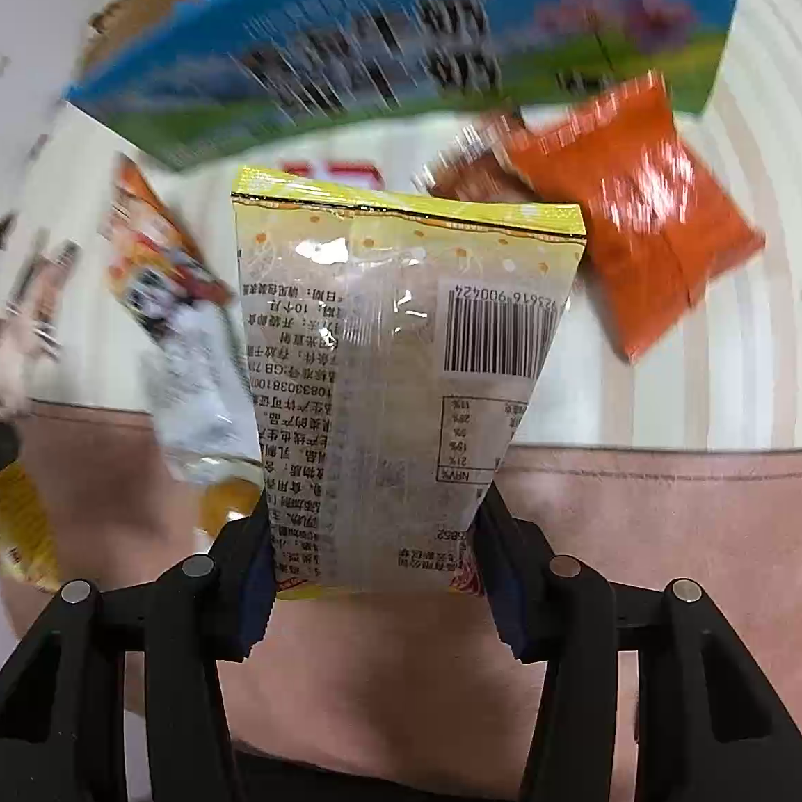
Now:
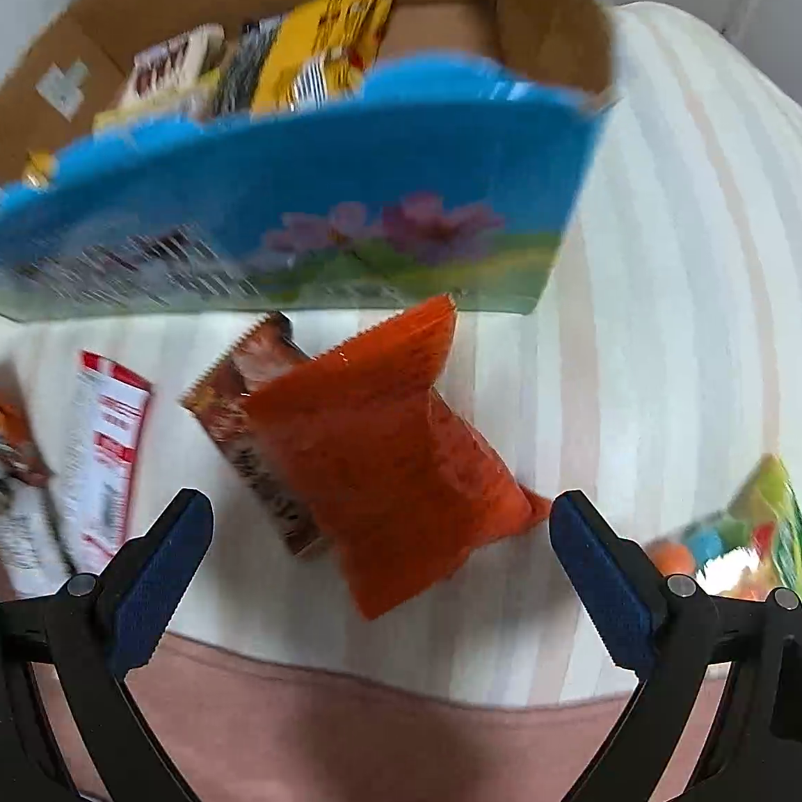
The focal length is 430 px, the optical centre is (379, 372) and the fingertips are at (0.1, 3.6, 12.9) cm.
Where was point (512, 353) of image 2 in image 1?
[699, 143]
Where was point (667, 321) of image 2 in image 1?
[788, 118]
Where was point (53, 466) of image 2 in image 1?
[232, 288]
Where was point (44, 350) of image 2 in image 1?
[219, 184]
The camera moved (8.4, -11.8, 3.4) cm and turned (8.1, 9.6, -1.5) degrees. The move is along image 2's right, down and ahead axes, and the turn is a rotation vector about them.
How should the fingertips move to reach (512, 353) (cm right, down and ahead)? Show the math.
Same point in image 1: (699, 143)
Lens distortion: too large to triangulate
Depth ≈ 16.5 cm
Right of the camera ≈ 5.3 cm
Down from the camera ≈ -0.7 cm
Offset = (right, down, depth) - fingertips = (5.3, -0.7, 16.5) - (0.1, 3.6, 12.9) = (5.2, -4.3, 3.6) cm
Between the fingers? no
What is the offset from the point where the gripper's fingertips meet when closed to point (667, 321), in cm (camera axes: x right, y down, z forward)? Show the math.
Same point in image 1: (788, 118)
Lens distortion: too large to triangulate
Depth ≈ 15.2 cm
Right of the camera ≈ 12.3 cm
Down from the camera ≈ -2.2 cm
Offset = (right, down, depth) - fingertips = (12.3, -2.2, 15.2) - (0.1, 3.6, 12.9) = (12.2, -5.8, 2.3) cm
Between the fingers? no
